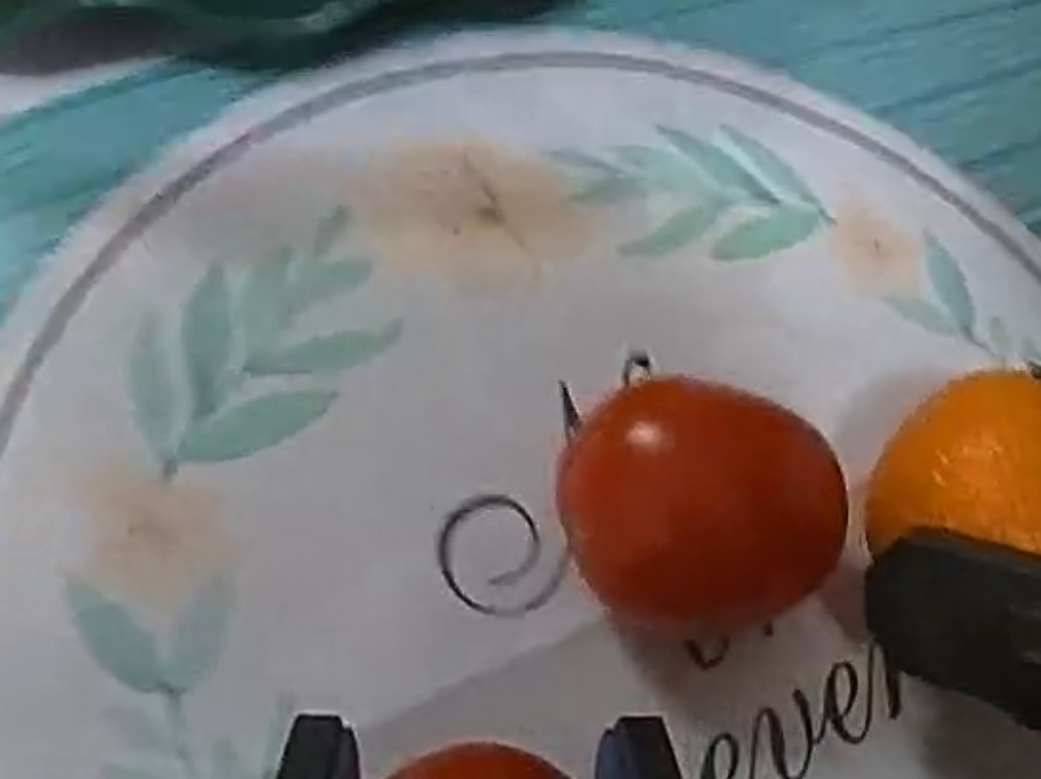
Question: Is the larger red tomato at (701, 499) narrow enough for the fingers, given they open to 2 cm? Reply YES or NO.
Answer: NO.

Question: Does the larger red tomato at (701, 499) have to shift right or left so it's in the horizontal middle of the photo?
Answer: left

